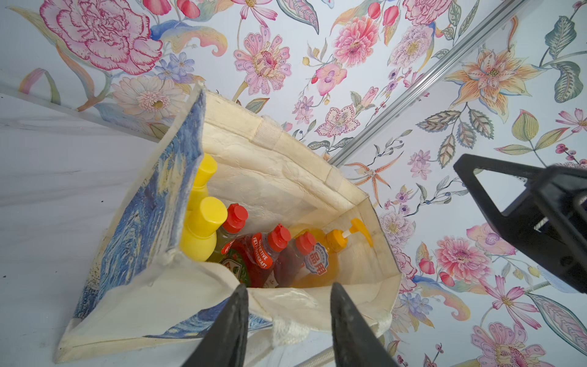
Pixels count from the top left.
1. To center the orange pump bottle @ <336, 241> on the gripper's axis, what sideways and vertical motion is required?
0.081 m to the right / 0.168 m down.
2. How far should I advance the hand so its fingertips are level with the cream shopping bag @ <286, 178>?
0.225 m.
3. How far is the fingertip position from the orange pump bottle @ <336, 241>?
0.285 m.
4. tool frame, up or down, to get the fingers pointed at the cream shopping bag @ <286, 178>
Down.
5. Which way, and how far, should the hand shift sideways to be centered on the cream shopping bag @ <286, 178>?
0.007 m to the left.
